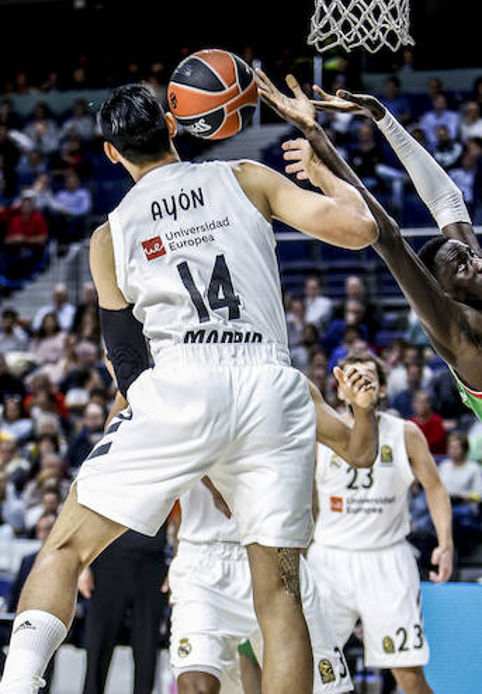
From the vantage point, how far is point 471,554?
14.5 metres

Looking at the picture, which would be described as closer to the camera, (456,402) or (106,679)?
(106,679)

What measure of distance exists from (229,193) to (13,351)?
14271mm

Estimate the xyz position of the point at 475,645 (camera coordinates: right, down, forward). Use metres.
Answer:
(1.65, 2.10, 11.18)

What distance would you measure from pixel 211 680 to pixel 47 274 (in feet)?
45.2

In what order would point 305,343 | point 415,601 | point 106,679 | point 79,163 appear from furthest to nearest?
1. point 79,163
2. point 305,343
3. point 106,679
4. point 415,601

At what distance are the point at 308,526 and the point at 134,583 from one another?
640 centimetres

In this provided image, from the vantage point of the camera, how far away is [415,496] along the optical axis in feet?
46.1

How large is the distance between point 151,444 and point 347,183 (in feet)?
3.30

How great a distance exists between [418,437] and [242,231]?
13.8 ft

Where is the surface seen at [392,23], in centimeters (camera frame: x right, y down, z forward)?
(60, -128, 638)

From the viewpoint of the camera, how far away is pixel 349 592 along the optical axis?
872 cm

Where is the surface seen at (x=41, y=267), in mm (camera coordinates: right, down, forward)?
(-2403, -955, 19529)

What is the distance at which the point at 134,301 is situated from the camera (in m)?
4.94

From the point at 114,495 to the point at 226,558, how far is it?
8.69 feet

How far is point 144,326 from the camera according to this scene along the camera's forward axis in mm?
4938

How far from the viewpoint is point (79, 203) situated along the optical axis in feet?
65.6

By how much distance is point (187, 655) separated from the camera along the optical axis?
21.8 ft

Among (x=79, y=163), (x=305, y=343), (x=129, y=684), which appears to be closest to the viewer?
(x=129, y=684)

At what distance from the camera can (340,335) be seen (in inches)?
658

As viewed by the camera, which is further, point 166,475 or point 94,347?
point 94,347

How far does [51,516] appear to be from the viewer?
12.8 metres

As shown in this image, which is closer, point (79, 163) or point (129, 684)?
point (129, 684)
